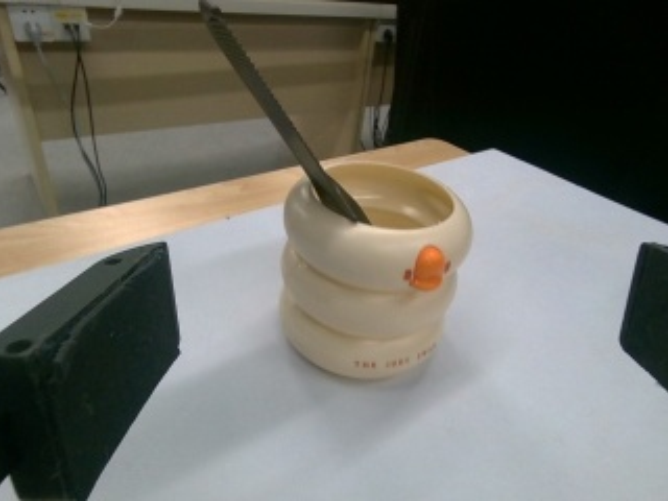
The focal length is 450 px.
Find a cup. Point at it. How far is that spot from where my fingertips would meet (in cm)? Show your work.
Where the fingertips would meet: at (389, 280), depth ≈ 11.4 cm
Cup: at (370, 274), depth ≈ 21.3 cm
Ahead = object depth - fingertip depth = 21.3 - 11.4 = 9.9 cm
Right of the fingertips ≈ 0.0 cm
Down from the fingertips ≈ 0.4 cm
Distance = sqrt(ahead^2 + right^2 + down^2) = sqrt(9.9^2 + 0.0^2 + 0.4^2) = 9.9 cm
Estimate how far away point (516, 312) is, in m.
0.333
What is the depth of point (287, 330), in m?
0.269
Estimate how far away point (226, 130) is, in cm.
234.1
